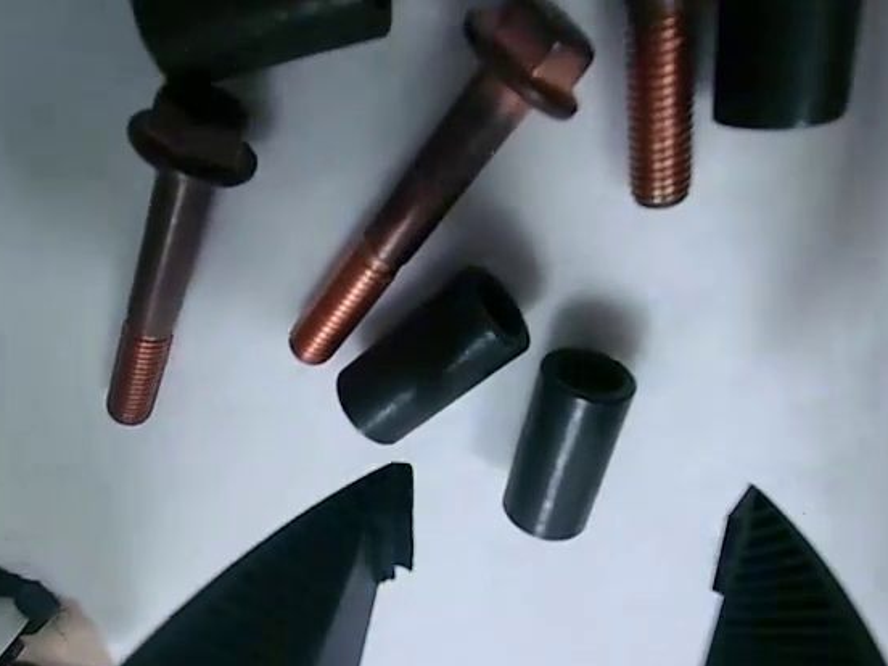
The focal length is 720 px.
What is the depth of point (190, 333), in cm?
14.9
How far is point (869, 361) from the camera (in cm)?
13.1
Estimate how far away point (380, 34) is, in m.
0.10
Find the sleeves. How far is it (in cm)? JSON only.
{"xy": [435, 356], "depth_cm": 12.7}
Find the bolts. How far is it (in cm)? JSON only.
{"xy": [430, 189], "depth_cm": 11.6}
